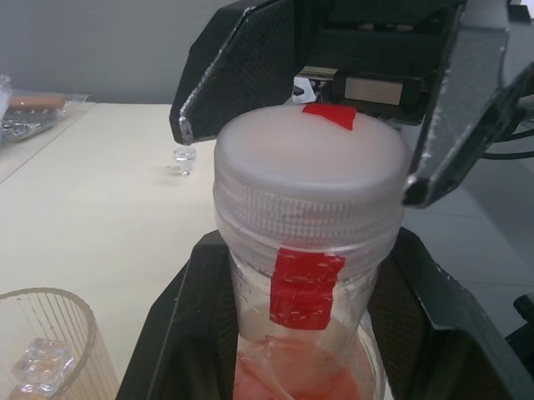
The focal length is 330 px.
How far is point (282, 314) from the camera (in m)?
0.062
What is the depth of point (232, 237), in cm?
6.0
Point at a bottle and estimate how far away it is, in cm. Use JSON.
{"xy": [304, 153], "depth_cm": 5.6}
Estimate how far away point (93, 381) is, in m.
0.136
